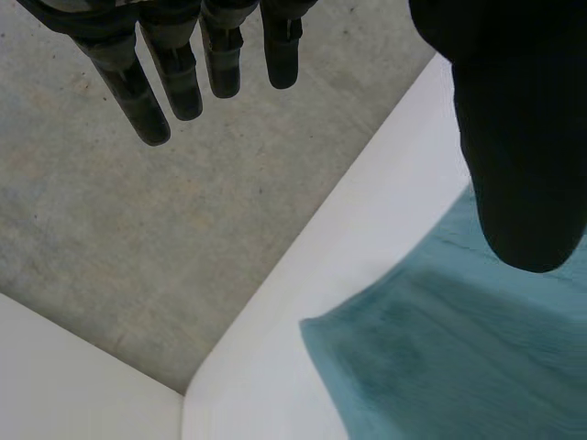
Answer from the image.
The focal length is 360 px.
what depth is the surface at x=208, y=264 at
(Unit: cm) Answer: about 61.0cm
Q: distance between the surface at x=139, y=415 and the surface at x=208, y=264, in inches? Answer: about 9.4in
